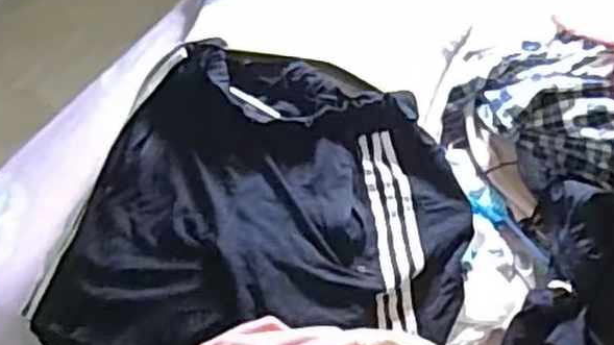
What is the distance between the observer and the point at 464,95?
40.23 inches

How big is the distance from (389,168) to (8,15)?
1.11 metres

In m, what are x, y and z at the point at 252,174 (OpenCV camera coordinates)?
(-0.058, 0.001, 0.922)

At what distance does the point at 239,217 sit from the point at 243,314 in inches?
4.20

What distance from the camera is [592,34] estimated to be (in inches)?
37.92

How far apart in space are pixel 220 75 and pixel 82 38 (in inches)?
37.16

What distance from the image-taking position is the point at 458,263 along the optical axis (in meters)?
0.93

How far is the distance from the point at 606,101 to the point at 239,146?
445mm

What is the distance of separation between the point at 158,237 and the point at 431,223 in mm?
309

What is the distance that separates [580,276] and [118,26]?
4.193 ft

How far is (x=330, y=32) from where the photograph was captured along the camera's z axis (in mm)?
1107

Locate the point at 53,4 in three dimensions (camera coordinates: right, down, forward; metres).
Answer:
(-0.531, -0.362, 1.773)

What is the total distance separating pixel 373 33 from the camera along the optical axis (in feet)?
3.62

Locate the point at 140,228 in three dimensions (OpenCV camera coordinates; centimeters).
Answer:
(-17.9, 6.0, 92.5)

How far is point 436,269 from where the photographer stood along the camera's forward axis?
0.94m

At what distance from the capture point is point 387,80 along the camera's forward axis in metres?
1.07

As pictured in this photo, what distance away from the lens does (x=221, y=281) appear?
34.62 inches

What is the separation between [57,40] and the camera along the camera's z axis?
69.40 inches
